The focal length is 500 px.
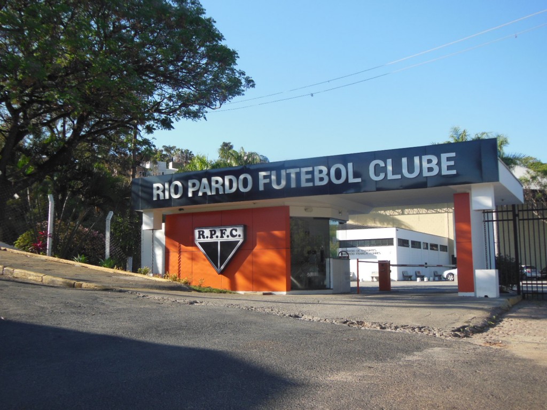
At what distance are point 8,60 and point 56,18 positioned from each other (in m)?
2.17

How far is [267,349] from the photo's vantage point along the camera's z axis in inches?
259

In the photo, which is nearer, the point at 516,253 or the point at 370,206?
the point at 516,253

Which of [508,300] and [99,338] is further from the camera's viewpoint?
[508,300]

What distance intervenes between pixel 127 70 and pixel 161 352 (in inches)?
508

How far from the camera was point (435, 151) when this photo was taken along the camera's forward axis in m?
13.9

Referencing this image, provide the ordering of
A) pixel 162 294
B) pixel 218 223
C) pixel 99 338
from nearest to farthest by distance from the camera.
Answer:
1. pixel 99 338
2. pixel 162 294
3. pixel 218 223

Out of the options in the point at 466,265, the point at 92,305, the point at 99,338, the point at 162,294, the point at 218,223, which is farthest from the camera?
the point at 218,223

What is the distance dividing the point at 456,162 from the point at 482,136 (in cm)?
2141

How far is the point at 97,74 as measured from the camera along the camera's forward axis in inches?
633

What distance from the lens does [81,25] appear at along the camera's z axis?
51.8 ft

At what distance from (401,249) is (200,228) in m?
29.1

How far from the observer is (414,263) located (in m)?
46.1

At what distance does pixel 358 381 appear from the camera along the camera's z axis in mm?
5254

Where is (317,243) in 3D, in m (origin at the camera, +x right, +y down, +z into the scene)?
(1.51, 1.33, 17.23)

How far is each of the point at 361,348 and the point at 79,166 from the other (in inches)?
684

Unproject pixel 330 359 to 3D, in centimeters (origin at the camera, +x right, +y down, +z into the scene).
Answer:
(71, 192, 627)

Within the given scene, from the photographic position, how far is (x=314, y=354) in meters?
6.49

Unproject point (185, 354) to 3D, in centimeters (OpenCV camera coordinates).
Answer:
(-107, 181, 607)

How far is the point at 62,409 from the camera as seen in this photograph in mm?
4062

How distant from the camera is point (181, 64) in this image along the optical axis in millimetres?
19688

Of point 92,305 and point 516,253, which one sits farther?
point 516,253

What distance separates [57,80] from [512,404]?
1632 cm
